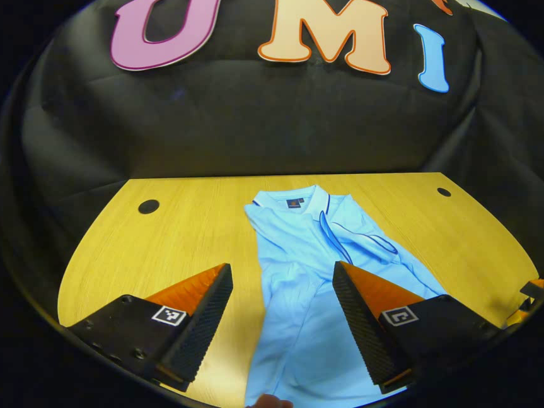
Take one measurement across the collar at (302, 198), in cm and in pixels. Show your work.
Physical size ~ 14.5 cm
Edges: (268, 191), (328, 205)
Size in pixels = sqrt((328 - 268)**2 + (205 - 191)**2) = 62 px
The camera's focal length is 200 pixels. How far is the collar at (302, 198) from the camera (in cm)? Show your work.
Distance = focal length * physical size / size in pixels = 200 * 14.5 / 62 = 46.8 cm
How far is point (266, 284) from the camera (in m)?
0.257
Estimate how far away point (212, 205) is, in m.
0.410
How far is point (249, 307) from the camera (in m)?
0.223
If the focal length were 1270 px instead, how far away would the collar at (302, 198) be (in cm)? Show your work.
Distance = focal length * physical size / size in pixels = 1270 * 14.5 / 62 = 297.0 cm
